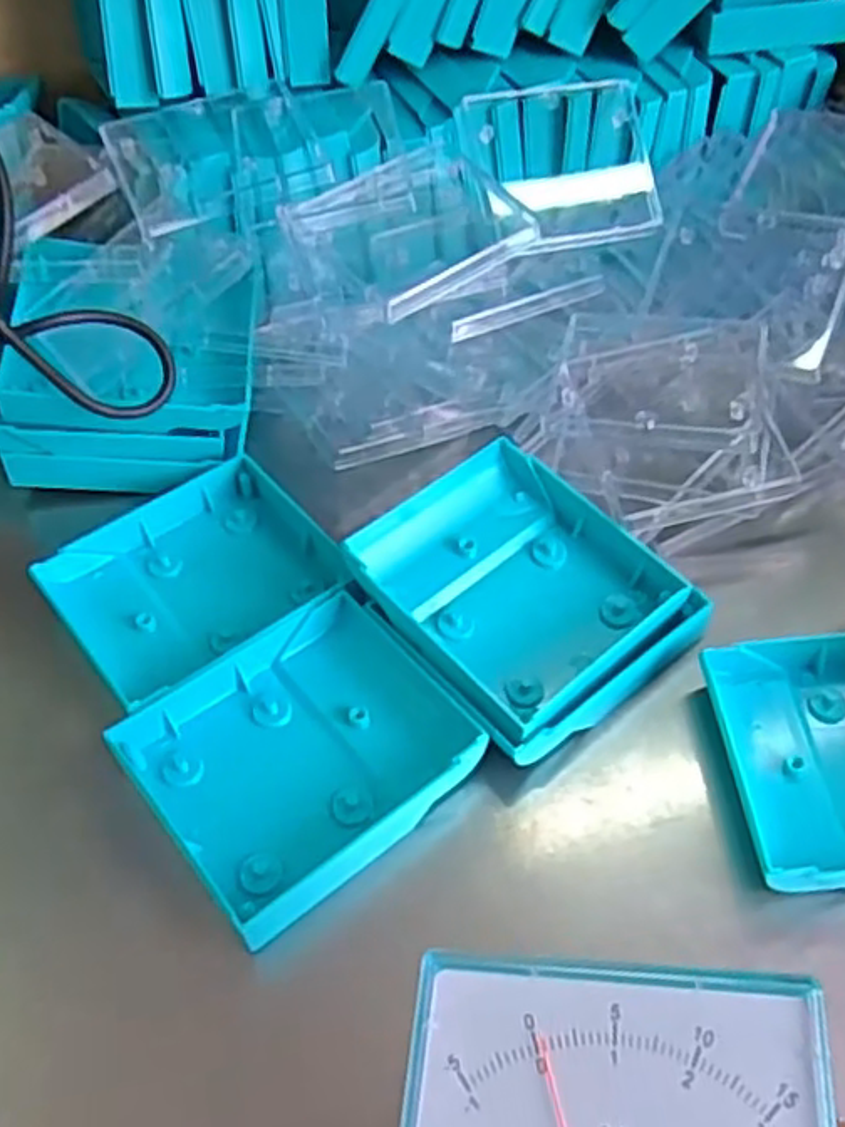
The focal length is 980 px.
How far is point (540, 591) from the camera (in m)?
0.413
